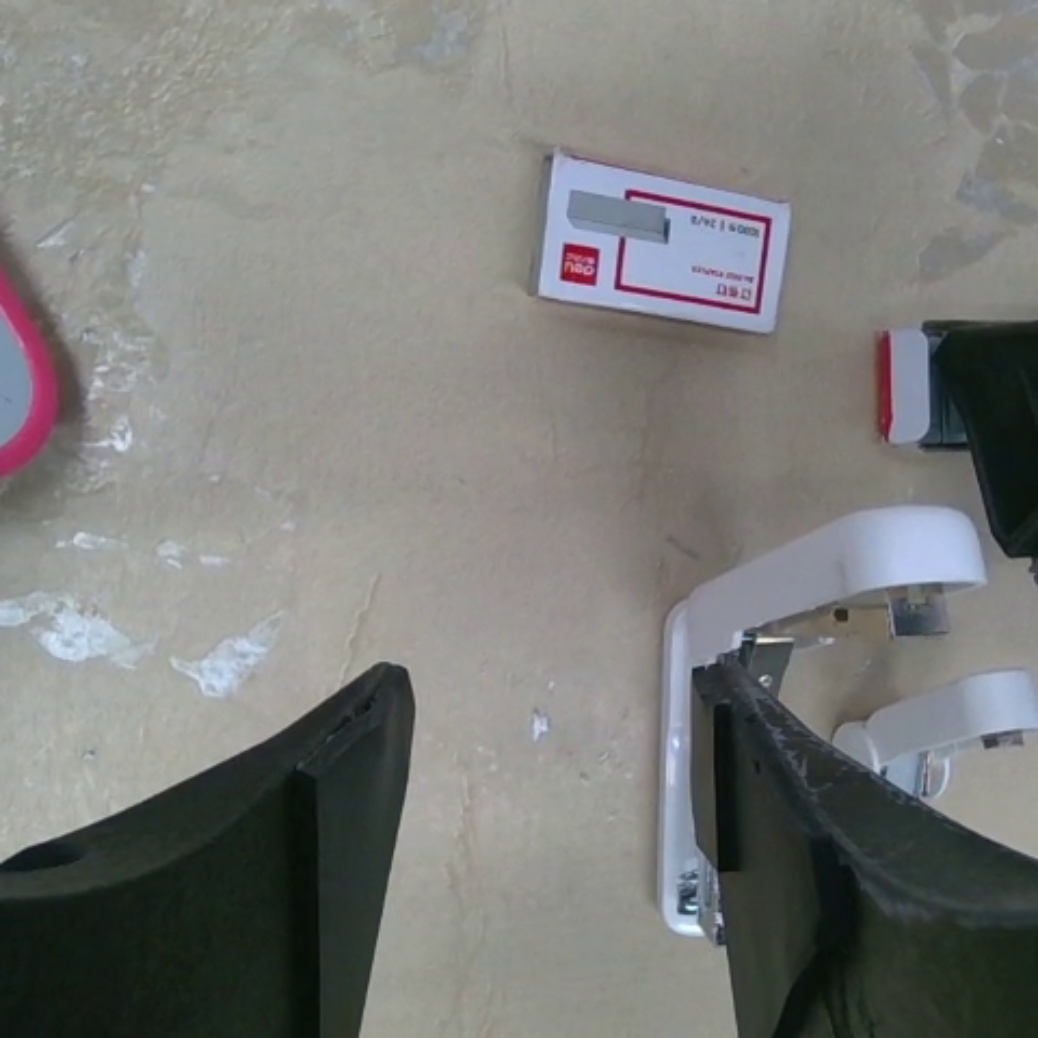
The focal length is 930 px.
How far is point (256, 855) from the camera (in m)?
0.079
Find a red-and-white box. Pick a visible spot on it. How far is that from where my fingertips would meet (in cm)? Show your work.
Where the fingertips would meet: pixel (562, 685), depth ≈ 14.8 cm
Red-and-white box: pixel (662, 247), depth ≈ 25.0 cm
Ahead = object depth - fingertip depth = 25.0 - 14.8 = 10.2 cm
Right of the fingertips ≈ 2.2 cm
Down from the fingertips ≈ -10.0 cm
Distance = √(ahead² + right² + down²) = √(10.2² + 2.2² + (-10.0)²) = 14.5 cm
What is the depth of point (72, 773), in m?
0.237
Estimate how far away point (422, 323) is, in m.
0.250
